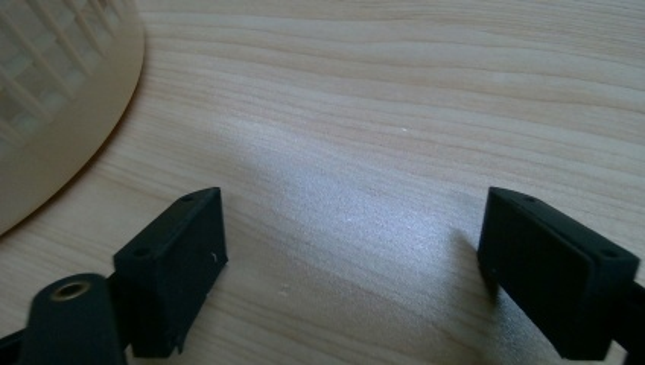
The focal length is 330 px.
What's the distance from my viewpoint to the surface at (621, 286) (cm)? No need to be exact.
6 centimeters
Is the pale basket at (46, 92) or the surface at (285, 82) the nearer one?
the pale basket at (46, 92)
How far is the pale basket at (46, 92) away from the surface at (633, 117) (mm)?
209 millimeters
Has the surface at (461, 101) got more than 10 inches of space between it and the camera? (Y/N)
N
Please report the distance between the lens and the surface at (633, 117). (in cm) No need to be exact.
13 centimeters
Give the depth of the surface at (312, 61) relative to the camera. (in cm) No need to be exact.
15 centimeters
